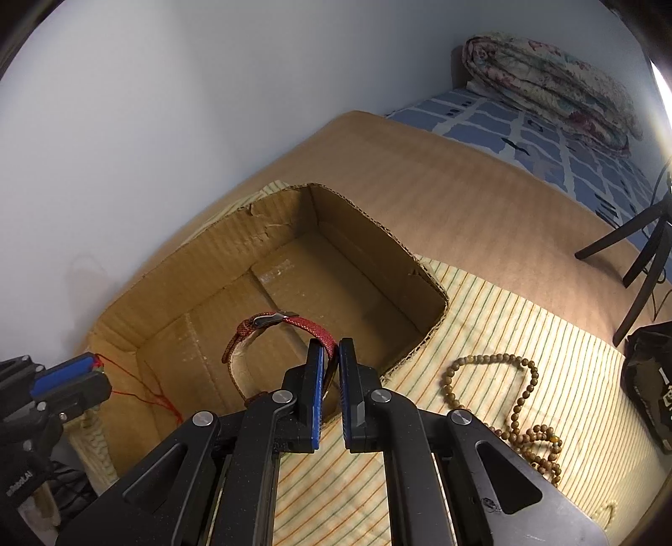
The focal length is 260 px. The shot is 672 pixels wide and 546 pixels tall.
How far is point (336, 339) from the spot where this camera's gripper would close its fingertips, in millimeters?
68

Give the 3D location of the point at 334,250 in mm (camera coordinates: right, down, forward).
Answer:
(4, -27, 242)

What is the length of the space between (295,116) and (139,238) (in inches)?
12.19

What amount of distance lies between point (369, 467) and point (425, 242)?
0.211 meters

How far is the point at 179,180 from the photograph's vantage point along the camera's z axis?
0.288 metres

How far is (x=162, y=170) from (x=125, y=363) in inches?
9.27

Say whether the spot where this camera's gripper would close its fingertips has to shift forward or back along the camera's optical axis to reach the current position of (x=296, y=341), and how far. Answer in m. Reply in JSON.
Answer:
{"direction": "forward", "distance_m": 0.069}

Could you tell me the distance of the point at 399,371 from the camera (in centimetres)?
18.1

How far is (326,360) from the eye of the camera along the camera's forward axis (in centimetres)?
11.1

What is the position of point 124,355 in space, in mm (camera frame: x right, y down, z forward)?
(-206, 76, 188)

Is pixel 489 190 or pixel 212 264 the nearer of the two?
pixel 212 264

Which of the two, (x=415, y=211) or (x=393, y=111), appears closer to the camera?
(x=415, y=211)

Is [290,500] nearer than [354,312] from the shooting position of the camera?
Yes

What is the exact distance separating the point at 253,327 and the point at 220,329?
111mm

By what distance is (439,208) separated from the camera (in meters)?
0.278

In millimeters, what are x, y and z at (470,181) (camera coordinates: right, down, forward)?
(194, -136, 304)

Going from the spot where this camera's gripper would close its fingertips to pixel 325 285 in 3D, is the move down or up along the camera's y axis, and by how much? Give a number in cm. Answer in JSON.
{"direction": "up", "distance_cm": 3.1}

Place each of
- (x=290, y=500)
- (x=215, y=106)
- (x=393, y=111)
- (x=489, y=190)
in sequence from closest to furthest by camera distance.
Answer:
(x=290, y=500), (x=215, y=106), (x=489, y=190), (x=393, y=111)

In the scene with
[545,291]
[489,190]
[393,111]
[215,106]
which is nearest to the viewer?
[545,291]

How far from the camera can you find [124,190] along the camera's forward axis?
0.231m

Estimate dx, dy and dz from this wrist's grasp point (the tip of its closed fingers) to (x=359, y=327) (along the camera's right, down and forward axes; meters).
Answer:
(0.021, 0.002, 0.071)

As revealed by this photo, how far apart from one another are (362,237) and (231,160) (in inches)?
10.22

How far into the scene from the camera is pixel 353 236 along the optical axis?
0.210 m

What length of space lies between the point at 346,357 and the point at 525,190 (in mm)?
377

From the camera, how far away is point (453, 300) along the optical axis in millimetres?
208

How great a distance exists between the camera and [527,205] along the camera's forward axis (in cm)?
27.1

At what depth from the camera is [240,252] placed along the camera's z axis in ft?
0.747
